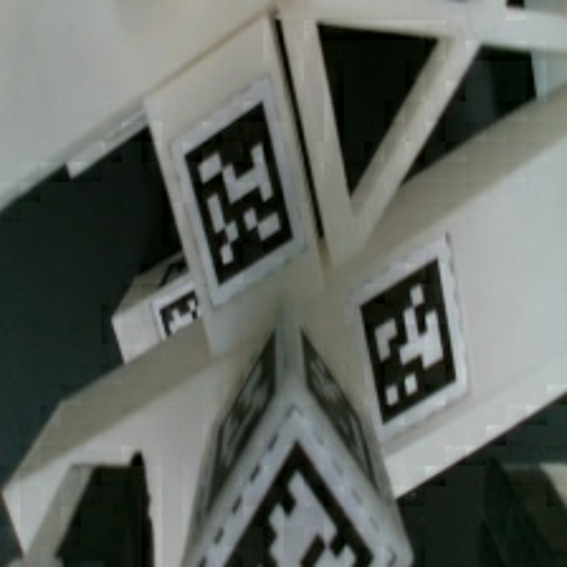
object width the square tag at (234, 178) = 2.4 centimeters
